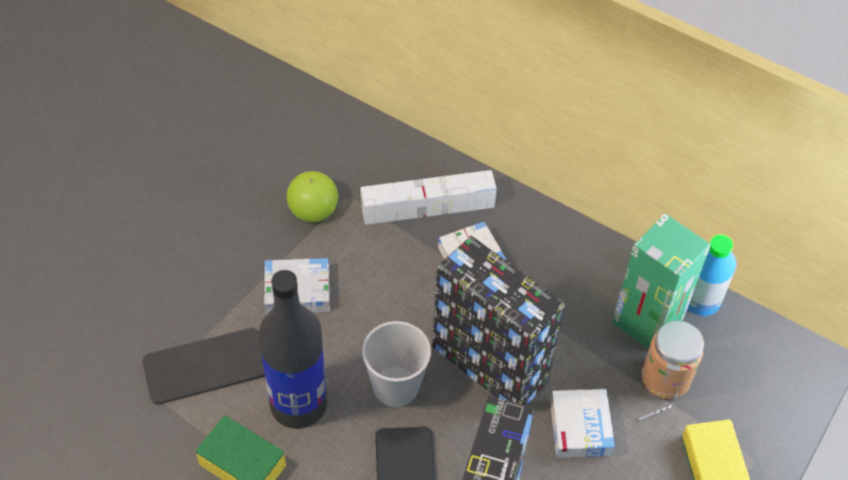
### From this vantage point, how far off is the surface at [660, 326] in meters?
1.73m

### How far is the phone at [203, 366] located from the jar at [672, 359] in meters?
0.62m

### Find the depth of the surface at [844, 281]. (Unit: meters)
1.99m

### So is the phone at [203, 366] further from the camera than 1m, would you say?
yes

